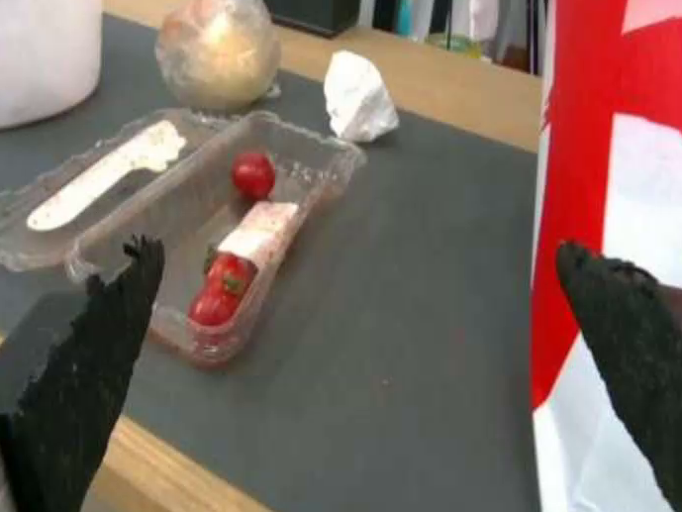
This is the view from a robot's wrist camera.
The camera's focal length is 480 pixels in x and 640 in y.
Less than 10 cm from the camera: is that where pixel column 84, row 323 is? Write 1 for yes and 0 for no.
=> 1
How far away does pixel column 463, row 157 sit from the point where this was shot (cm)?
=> 46 cm
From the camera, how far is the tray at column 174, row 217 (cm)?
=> 31 cm
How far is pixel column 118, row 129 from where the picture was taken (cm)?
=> 41 cm
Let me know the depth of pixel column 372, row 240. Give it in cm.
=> 34 cm
